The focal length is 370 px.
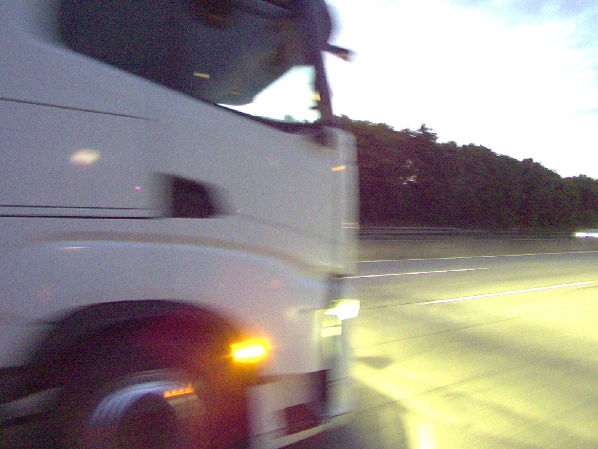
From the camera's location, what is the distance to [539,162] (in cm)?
6650

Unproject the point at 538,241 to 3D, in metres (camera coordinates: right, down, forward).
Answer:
(15.43, 1.07, 22.97)

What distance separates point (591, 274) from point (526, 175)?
64303 millimetres

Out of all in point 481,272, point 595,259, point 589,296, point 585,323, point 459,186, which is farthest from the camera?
point 459,186

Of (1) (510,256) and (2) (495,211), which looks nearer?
(1) (510,256)

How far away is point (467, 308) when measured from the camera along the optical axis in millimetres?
6713

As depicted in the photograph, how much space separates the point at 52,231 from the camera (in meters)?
1.70

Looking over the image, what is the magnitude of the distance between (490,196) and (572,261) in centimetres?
4408

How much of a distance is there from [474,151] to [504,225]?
14.9 m

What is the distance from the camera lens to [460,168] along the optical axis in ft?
174

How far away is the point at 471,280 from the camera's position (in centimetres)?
1040

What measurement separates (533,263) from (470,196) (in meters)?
44.4

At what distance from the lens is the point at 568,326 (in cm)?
558

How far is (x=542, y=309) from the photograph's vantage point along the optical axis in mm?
6738

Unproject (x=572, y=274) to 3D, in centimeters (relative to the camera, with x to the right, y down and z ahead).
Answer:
(927, 163, 1203)

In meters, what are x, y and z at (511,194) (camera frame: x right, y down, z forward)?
(36.40, -4.99, 61.37)

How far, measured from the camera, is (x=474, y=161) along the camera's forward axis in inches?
2258

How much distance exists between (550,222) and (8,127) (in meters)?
87.8

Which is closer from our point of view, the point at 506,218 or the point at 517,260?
the point at 517,260

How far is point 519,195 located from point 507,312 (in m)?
67.6

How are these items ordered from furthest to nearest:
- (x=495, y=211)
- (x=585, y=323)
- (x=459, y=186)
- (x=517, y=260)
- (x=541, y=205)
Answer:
(x=541, y=205), (x=495, y=211), (x=459, y=186), (x=517, y=260), (x=585, y=323)

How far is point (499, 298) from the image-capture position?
7.63m

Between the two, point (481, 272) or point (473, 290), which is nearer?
point (473, 290)
